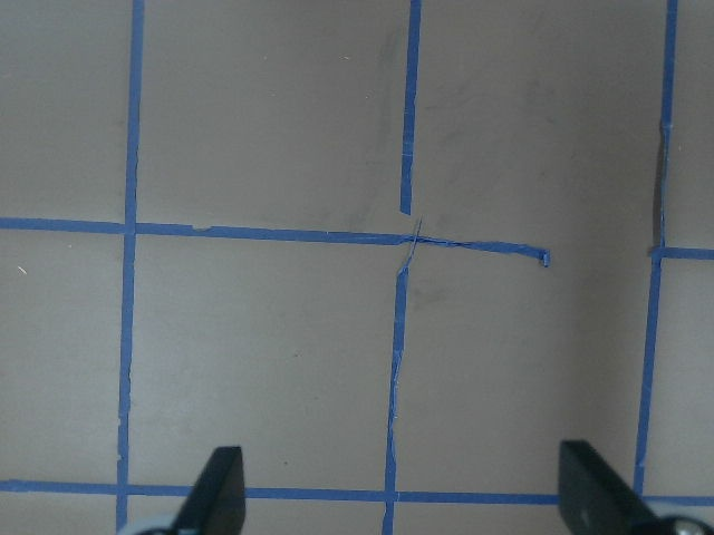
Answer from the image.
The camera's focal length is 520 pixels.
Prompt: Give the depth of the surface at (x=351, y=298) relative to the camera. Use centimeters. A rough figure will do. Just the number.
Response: 47

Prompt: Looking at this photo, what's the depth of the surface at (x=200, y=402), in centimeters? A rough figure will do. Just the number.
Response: 47

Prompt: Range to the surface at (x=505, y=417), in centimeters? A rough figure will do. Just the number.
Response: 48

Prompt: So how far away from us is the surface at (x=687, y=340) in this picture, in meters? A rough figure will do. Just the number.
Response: 0.49

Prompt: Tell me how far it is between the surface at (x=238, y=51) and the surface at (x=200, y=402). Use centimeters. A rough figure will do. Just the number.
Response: 32

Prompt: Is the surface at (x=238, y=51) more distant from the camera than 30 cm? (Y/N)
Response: Y

